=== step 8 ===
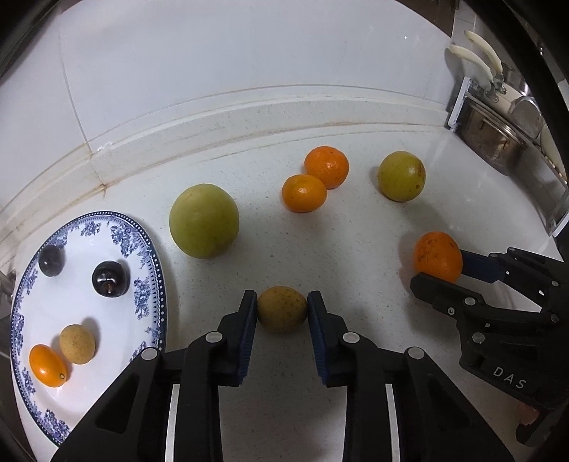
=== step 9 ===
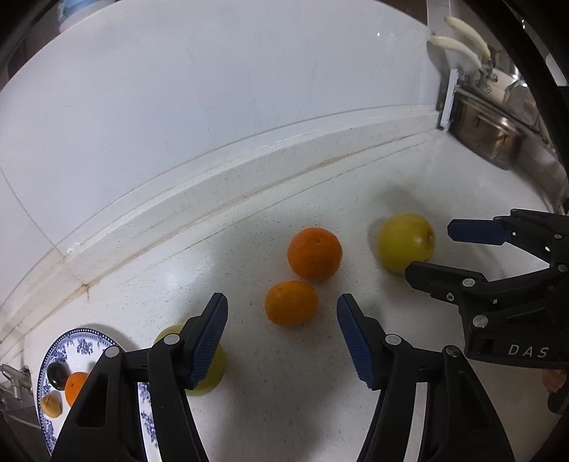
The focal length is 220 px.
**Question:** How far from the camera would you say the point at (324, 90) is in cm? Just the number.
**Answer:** 21.0

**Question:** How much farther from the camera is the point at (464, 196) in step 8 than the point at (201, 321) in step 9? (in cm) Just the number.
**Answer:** 12.4

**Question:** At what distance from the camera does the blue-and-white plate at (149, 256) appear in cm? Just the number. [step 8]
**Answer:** 13.1

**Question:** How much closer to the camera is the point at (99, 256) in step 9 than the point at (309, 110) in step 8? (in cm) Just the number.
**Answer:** 8.2

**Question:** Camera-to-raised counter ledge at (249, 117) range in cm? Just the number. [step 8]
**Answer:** 23.1

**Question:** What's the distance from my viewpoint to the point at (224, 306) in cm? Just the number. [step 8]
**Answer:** 12.7

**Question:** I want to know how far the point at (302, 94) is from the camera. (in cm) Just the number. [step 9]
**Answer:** 20.1

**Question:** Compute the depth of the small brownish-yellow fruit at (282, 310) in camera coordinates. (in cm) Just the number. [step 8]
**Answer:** 10.4

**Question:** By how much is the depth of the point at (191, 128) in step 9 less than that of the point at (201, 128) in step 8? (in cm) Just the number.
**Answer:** 4.6

